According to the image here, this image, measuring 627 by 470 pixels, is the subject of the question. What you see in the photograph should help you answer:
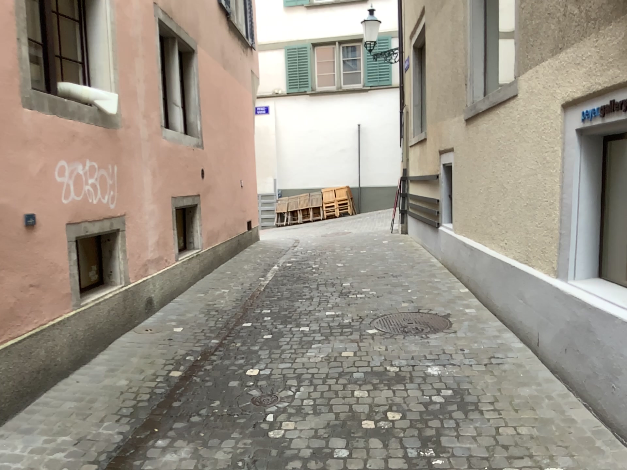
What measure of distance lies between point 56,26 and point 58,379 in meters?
2.72

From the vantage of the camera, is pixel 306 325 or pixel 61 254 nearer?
pixel 61 254

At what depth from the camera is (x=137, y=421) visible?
3.20m

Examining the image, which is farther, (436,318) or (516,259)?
(436,318)

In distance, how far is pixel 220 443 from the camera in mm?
2900

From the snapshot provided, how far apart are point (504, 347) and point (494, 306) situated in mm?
825

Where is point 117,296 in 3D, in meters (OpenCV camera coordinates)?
(-1.67, 0.53, 4.55)

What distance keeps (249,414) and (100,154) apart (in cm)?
254

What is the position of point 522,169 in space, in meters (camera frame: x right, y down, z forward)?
(1.74, -0.54, 4.23)

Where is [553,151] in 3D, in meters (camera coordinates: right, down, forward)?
(1.69, -0.57, 3.57)

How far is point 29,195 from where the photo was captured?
3.47 metres

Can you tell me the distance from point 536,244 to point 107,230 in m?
3.47

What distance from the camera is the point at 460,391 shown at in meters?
3.34

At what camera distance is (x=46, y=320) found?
3.59 metres

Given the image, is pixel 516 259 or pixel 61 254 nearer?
pixel 61 254

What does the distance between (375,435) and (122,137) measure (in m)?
3.55

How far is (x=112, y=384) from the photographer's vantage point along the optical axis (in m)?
3.71

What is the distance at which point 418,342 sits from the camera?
427 centimetres

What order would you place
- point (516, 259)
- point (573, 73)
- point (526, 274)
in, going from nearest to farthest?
point (573, 73)
point (526, 274)
point (516, 259)

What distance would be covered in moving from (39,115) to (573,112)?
3.52 metres

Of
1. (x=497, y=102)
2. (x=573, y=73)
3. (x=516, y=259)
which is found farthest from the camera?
(x=497, y=102)

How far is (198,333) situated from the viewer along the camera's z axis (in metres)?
4.87

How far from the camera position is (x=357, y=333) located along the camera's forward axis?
4.63 meters
